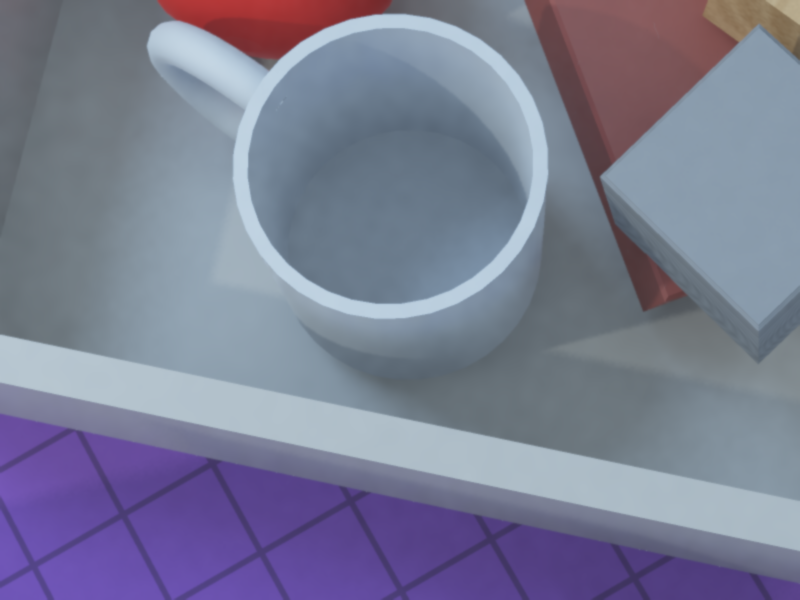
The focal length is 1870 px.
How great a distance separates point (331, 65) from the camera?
40.5 centimetres

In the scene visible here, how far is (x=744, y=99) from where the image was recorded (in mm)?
377

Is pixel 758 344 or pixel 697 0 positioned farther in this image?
pixel 697 0

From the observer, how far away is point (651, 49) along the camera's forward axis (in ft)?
1.385

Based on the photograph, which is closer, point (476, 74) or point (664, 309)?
point (476, 74)

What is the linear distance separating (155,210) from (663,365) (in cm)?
13.2

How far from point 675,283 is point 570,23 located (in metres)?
0.063

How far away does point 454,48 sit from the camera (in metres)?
0.395

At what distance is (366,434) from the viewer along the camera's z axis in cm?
38.0

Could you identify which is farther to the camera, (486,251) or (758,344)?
(486,251)

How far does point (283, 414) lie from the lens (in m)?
0.382

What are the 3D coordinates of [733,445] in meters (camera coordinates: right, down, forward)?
(0.080, 0.035, 0.447)

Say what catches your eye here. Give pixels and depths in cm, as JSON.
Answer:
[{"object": "block", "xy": [724, 193], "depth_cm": 37.4}]

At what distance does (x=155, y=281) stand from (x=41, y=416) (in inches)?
1.76

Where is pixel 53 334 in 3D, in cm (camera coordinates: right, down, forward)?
(-8.6, 0.9, 46.2)

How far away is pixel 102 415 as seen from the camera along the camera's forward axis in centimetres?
40.9

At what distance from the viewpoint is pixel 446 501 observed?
0.433 m

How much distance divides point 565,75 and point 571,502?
0.361 ft
